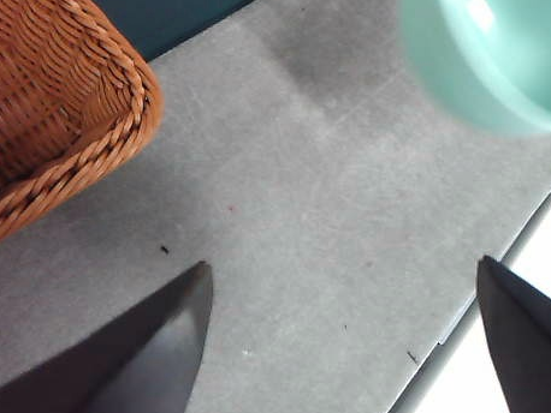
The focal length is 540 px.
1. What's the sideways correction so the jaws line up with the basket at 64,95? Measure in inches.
Left by 6.1 inches.
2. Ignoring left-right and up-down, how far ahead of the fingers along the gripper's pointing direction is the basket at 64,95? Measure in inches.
7.2 inches.
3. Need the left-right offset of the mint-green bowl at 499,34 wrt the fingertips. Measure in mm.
Right by 88 millimetres.
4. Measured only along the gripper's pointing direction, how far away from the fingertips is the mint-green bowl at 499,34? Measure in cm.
21.8 centimetres.
